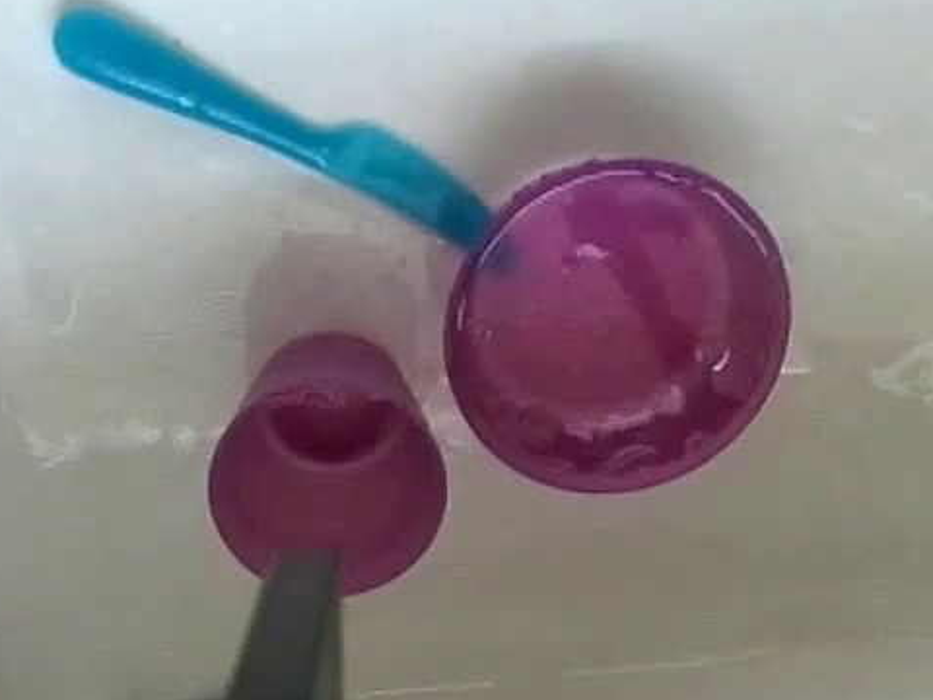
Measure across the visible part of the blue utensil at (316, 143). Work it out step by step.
Actual size ~ 15.8 cm
Edge pixels: (53, 20), (482, 221)
Size in the image = sqrt((482 - 53)**2 + (221 - 20)**2) = 474 px
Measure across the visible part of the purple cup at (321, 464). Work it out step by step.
Actual size ~ 8.0 cm
Edge pixels: (241, 406), (430, 543)
Size in the image = sqrt((430 - 241)**2 + (543 - 406)**2) = 233 px
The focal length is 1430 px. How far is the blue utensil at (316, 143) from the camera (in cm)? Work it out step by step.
Distance = focal length * actual size / size in the image = 1430 * 15.8 / 474 = 47.7 cm
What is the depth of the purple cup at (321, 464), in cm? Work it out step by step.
Distance = focal length * actual size / size in the image = 1430 * 8.0 / 233 = 49.1 cm
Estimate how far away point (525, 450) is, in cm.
51.1
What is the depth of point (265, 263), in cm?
50.8
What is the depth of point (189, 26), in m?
0.474
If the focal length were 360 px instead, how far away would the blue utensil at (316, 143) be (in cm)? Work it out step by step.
Distance = focal length * actual size / size in the image = 360 * 15.8 / 474 = 12.0 cm
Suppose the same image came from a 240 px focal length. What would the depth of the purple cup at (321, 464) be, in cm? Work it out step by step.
Distance = focal length * actual size / size in the image = 240 * 8.0 / 233 = 8.2 cm
